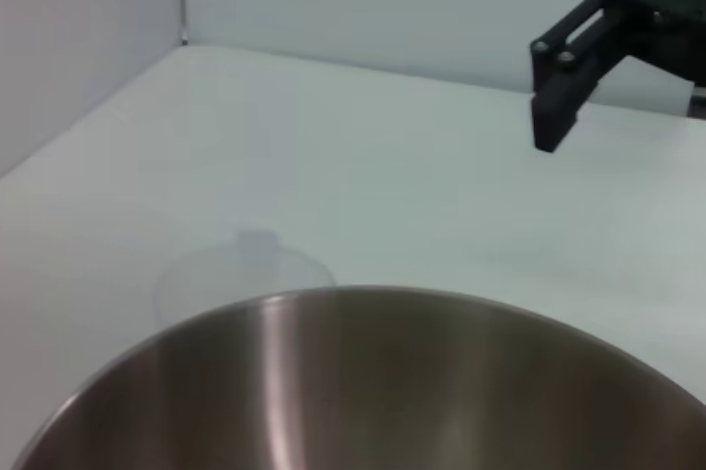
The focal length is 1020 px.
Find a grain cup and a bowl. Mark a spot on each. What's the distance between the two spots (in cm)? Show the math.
Grain cup: pixel (243, 275), depth ≈ 53.2 cm
Bowl: pixel (404, 429), depth ≈ 37.3 cm
Offset in the image plane ≈ 8.7 cm
Depth offset = 53.2 - 37.3 = 15.9 cm
Distance = sqrt(offset in the image plane^2 + depth offset^2) = sqrt(8.7^2 + 15.9^2) = 18.1 cm
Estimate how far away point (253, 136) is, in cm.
67.4
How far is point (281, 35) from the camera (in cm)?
79.7
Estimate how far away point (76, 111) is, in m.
0.68
